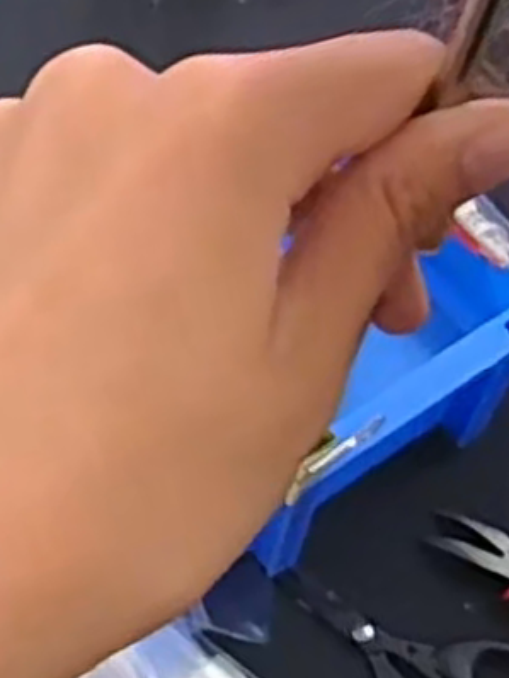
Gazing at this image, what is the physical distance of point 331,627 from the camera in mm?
404

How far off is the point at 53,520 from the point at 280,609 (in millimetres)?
249

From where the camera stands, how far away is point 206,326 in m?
0.177

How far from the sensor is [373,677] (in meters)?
0.395

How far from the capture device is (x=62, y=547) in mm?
170

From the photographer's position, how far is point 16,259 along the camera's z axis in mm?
180

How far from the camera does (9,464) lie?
6.65 inches

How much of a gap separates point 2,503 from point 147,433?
2.4 centimetres

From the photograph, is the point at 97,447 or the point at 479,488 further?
the point at 479,488

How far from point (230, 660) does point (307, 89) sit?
9.96 inches

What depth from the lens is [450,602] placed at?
41.1 cm

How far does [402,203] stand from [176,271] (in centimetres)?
5.0

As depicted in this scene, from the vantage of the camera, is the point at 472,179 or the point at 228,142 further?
the point at 472,179

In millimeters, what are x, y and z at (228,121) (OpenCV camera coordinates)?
(-4, -32, 178)

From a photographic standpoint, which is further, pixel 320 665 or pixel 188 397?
pixel 320 665

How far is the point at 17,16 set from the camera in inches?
21.71

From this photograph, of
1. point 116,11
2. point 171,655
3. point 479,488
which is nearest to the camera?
point 171,655

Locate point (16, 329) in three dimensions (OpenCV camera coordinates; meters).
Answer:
(-0.036, -0.001, 0.175)

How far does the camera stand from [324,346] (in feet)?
0.645

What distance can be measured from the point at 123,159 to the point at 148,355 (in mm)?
30

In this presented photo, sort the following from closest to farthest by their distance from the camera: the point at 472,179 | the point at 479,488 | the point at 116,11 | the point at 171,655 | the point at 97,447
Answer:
the point at 97,447 → the point at 472,179 → the point at 171,655 → the point at 479,488 → the point at 116,11

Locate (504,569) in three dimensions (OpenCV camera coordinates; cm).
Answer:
(8.9, 8.2, 41.4)

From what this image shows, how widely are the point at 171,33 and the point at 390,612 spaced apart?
29.5cm
